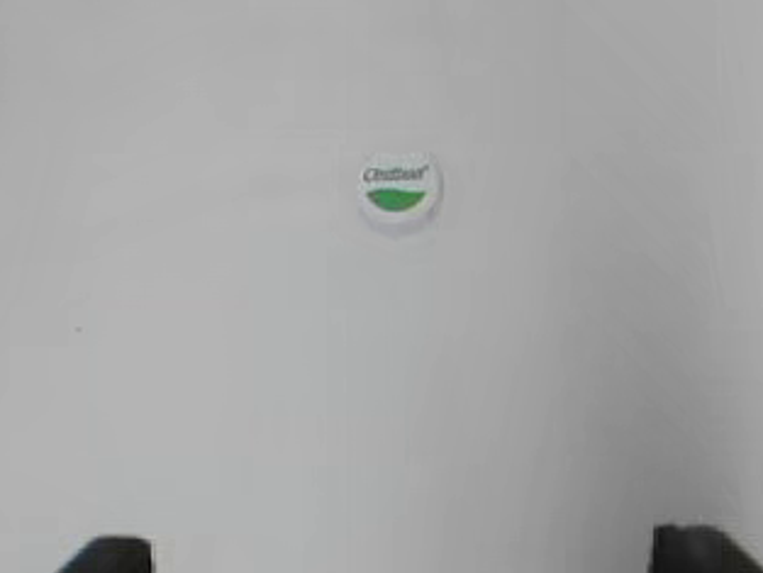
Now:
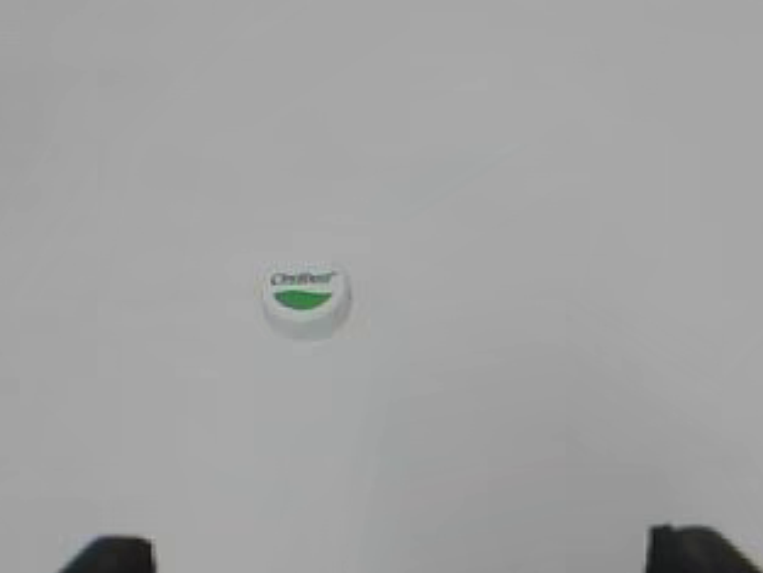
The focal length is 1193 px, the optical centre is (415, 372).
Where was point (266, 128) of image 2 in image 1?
out of view
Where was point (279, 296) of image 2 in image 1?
[371, 194]
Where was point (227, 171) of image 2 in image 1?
[308, 37]
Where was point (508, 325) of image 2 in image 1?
[601, 220]
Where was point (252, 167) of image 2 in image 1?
[333, 30]
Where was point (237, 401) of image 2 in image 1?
[338, 308]
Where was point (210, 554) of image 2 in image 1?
[324, 469]
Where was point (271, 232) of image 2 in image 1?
[358, 112]
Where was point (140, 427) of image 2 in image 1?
[247, 338]
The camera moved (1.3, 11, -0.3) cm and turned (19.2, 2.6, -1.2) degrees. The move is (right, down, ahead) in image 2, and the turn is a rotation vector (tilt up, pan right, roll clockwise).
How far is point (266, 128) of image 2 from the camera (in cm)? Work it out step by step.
Match in image 1: out of view, so can't triangulate
Depth ≈ 49.9 cm
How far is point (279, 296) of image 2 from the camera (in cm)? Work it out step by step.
Match in image 1: (371, 194)
Lens distortion: small
Corrected for the turn = (371, 194) rotated by (-19.2, -2.6, 1.2) degrees = (315, 596)
Shift in y = 596 - 296 = 300 px
Pixels from centre = 596 - 372 = 224 px
Depth = (focal length * move down - pixels from centre * move ahead) / shift = (1193 * 11 - 224 * (-0.3)) / 300 = (13123 - (-67.2)) / 300 = 13190.2 / 300 = 44.0 cm
